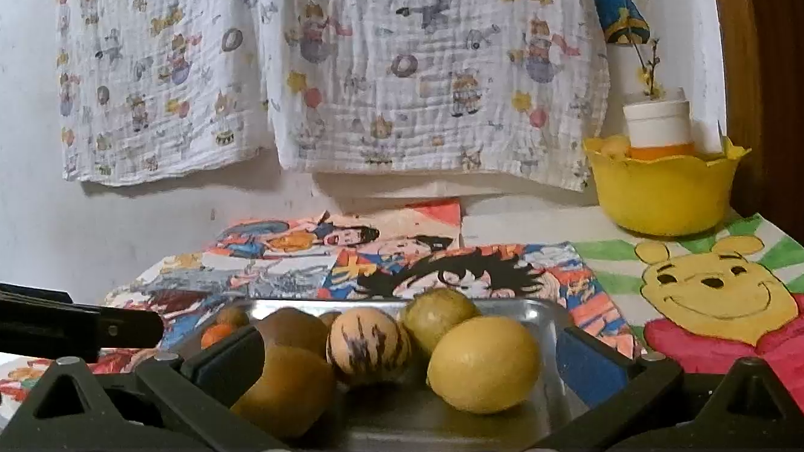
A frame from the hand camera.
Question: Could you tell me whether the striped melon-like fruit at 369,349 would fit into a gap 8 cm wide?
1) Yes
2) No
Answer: 1

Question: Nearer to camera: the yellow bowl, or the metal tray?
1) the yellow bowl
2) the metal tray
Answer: 2

